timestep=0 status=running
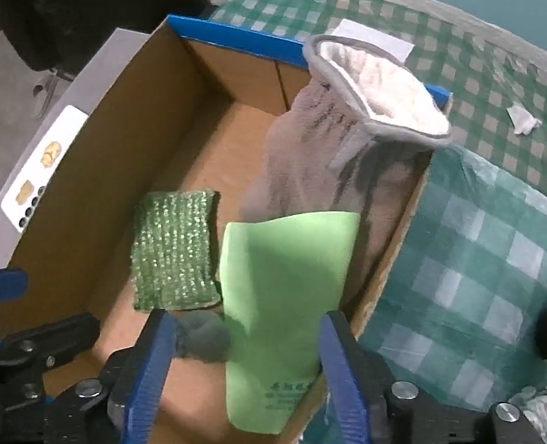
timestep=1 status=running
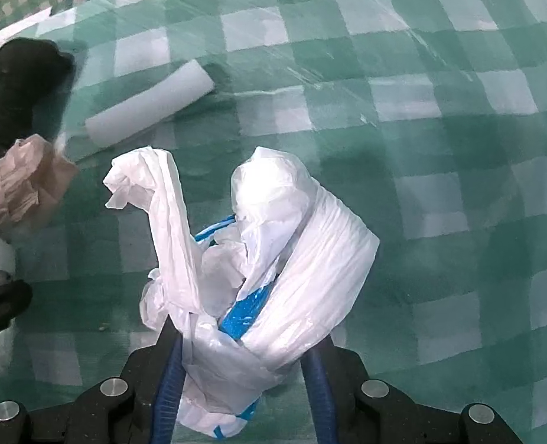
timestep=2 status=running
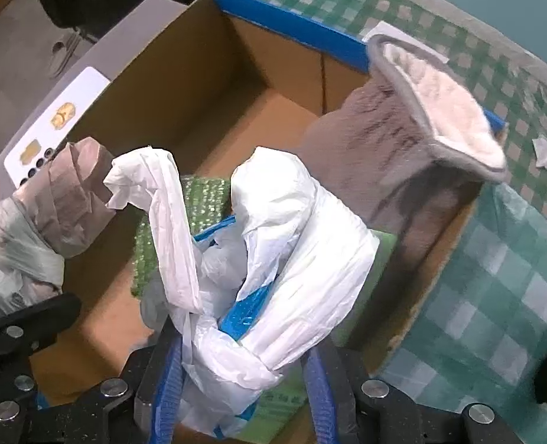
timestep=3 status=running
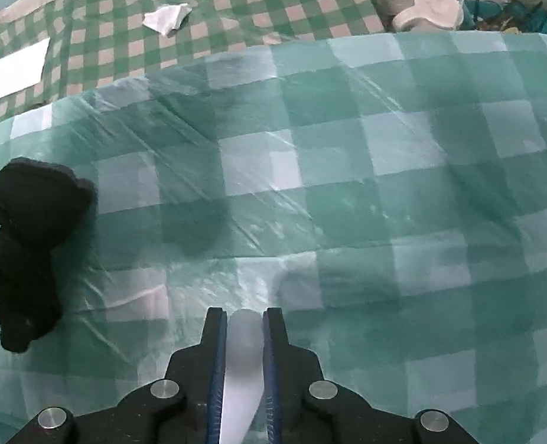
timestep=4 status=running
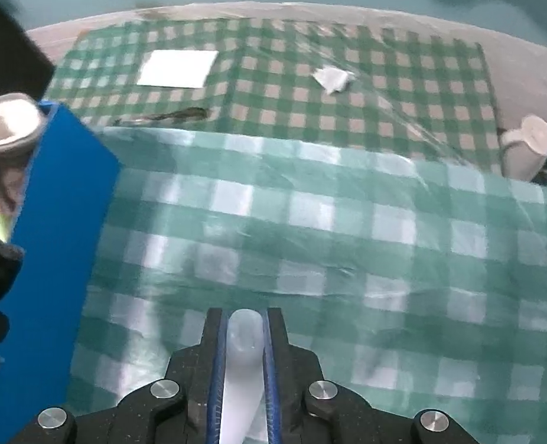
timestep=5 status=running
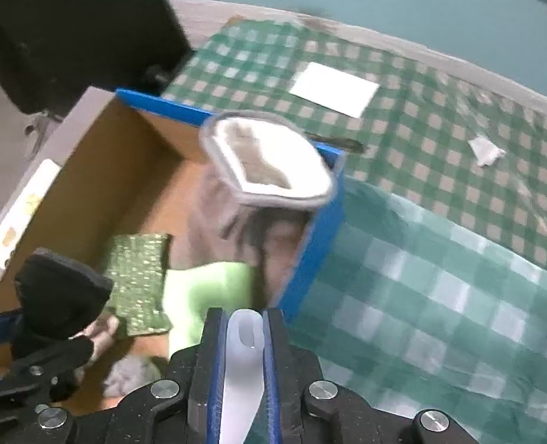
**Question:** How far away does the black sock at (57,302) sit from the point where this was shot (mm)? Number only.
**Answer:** 158

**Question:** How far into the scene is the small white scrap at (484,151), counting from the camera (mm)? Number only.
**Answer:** 685

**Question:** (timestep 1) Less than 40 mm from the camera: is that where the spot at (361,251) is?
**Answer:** No

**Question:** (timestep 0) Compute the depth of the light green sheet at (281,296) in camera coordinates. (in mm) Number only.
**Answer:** 247

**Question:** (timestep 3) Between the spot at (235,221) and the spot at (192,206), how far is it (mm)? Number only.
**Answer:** 22

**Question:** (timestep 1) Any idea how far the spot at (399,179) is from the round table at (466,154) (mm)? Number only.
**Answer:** 42

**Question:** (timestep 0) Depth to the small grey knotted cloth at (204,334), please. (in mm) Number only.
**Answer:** 261

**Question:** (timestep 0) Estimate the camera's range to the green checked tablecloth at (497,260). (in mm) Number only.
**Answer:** 262

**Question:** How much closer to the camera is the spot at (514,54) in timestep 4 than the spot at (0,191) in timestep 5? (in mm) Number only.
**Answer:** 746

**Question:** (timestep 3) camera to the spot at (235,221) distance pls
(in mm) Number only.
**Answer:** 165

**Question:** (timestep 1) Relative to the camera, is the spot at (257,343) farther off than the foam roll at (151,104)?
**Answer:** No

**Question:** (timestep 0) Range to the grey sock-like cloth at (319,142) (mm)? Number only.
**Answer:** 187

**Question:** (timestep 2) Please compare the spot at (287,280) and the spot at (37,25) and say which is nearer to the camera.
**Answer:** spot at (287,280)

